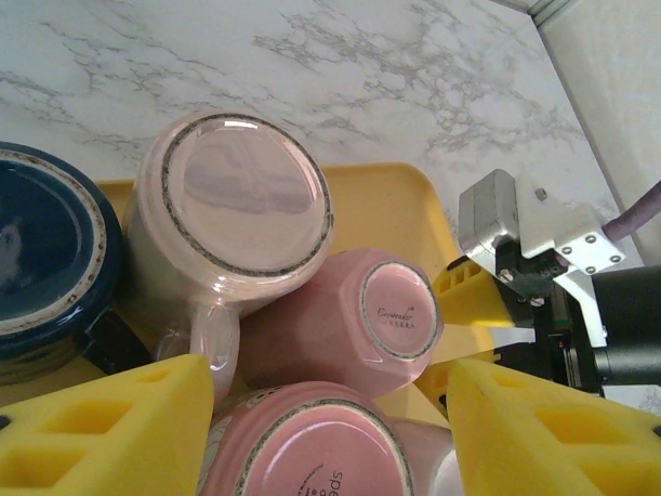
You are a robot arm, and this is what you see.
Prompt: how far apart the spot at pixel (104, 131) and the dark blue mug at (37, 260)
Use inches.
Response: 5.7

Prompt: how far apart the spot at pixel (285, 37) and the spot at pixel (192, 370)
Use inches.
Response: 14.7

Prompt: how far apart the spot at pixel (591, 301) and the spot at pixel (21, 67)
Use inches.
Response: 13.5

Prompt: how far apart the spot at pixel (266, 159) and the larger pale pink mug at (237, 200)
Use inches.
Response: 1.0

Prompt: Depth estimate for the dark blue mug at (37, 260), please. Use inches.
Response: 6.0

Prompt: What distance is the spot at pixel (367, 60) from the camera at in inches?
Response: 17.2

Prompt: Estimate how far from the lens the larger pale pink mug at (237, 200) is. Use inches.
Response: 6.6

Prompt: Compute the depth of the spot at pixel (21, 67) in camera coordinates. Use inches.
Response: 10.1

